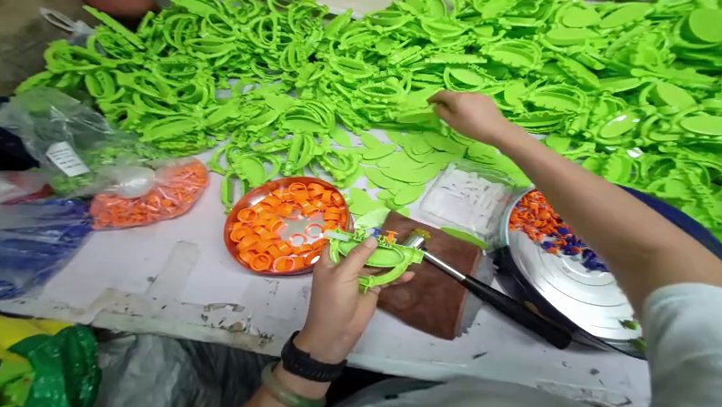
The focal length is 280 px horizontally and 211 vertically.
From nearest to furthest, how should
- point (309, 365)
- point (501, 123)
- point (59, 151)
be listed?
point (309, 365), point (501, 123), point (59, 151)

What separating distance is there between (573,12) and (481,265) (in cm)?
60.8

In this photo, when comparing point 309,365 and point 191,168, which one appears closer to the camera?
point 309,365

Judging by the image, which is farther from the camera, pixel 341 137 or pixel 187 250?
pixel 341 137

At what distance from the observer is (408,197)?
452 mm

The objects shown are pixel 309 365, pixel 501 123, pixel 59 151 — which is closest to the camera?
pixel 309 365

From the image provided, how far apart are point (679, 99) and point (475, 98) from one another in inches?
13.96

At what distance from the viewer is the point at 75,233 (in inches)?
17.15

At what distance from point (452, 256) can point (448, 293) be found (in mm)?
57

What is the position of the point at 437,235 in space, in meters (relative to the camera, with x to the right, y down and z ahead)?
(0.105, 0.055, 0.401)

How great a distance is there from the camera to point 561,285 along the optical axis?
412 millimetres

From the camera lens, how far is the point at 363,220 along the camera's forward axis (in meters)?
0.437

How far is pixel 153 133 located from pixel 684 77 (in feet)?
3.020

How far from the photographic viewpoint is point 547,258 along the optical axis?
423 mm

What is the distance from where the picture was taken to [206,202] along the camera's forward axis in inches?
18.24

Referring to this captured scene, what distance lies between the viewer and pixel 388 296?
0.373 metres

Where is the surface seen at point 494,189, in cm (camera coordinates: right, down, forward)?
(21.3, -3.1, 44.9)

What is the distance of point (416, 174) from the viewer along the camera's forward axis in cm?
46.9

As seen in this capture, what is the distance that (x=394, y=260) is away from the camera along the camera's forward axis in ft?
1.043

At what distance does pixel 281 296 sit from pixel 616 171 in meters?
0.588

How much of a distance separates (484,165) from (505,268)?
20.4cm

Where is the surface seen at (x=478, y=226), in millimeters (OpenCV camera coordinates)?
(174, 42, 429)
